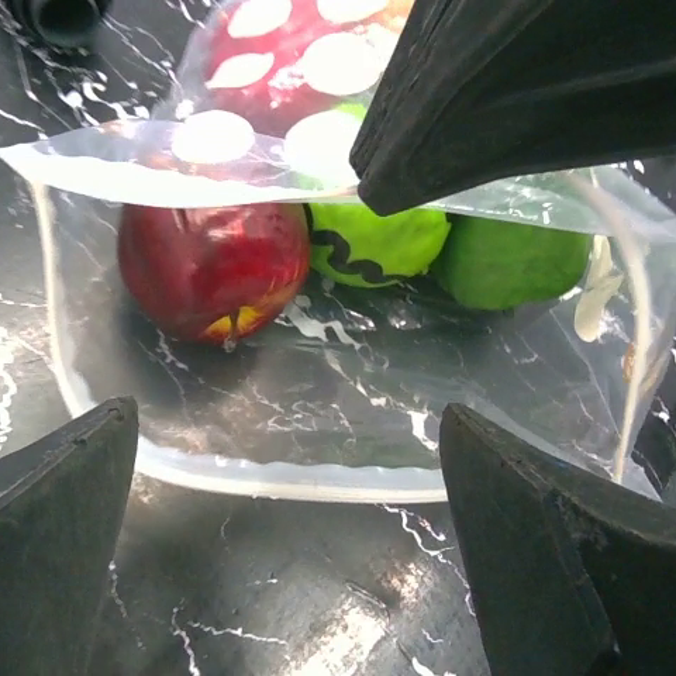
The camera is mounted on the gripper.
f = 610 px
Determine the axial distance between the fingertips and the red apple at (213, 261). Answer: 7.3 centimetres
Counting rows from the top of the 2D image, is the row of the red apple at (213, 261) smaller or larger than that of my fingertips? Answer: smaller
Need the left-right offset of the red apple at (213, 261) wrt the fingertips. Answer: left by 2.6 centimetres
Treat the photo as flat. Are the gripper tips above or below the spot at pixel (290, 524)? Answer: above
